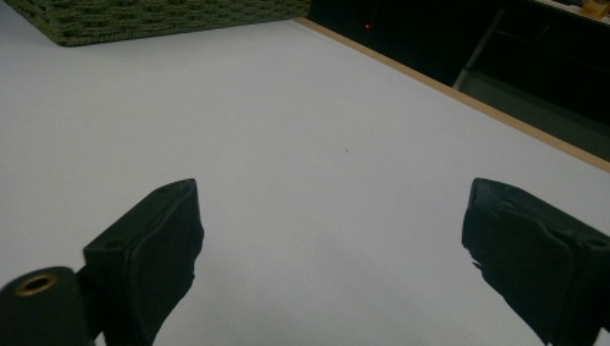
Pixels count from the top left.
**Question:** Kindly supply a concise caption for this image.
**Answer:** Open gripper above a white table near a green basket

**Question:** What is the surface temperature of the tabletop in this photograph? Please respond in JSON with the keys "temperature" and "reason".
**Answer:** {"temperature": null, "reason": "The temperature cannot be determined from a photograph."}

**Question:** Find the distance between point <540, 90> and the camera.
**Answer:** Its depth is about 133.5 cm.

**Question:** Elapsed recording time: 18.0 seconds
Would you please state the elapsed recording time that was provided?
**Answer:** The elapsed recording time is 18.0 seconds.

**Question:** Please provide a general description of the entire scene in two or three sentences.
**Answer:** The photograph shows a largely empty white tabletop with a light brown edge, with part of a green woven basket visible at the upper left. Two dark gripper fingers extend into view from the lower left and lower right. Beyond the edge of the table, the background is mostly dark, with a small red light visible.

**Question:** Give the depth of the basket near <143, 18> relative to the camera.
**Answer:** Estimated at 32.8 cm.

